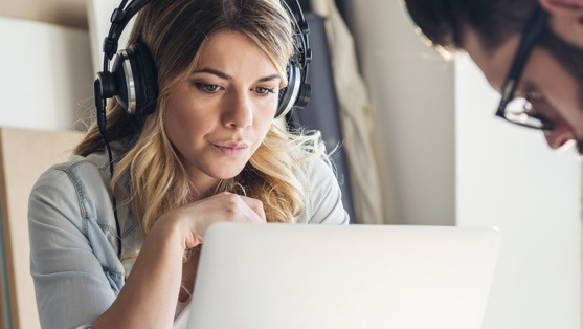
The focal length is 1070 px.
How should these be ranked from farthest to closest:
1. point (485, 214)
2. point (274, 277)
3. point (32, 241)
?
point (485, 214) → point (32, 241) → point (274, 277)

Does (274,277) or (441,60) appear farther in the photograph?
(441,60)

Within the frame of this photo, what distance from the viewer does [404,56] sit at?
3.30 metres

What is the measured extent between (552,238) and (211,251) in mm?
2163

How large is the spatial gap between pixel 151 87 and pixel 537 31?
3.18 feet

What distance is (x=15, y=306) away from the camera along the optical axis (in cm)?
298

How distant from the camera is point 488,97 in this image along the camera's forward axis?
3114 millimetres

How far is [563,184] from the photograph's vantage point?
10.0 feet

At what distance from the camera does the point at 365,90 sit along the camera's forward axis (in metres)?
3.40

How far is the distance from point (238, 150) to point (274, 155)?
18cm

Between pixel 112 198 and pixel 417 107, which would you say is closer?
pixel 112 198

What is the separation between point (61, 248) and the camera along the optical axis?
1.58 m

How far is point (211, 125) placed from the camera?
176 centimetres

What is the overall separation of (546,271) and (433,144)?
0.50 metres

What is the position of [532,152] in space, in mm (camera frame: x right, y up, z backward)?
(695, 35, -3082)

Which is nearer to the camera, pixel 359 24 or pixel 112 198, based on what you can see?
pixel 112 198

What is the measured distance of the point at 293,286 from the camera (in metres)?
1.08

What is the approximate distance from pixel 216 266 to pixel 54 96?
2335mm

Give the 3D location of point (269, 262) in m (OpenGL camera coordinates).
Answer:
(-0.02, -0.10, -1.07)

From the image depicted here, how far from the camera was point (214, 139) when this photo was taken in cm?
176

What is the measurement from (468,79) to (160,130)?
4.91 ft

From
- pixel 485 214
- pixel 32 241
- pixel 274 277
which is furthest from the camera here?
pixel 485 214

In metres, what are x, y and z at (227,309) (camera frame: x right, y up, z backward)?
(-0.06, -0.14, -1.06)
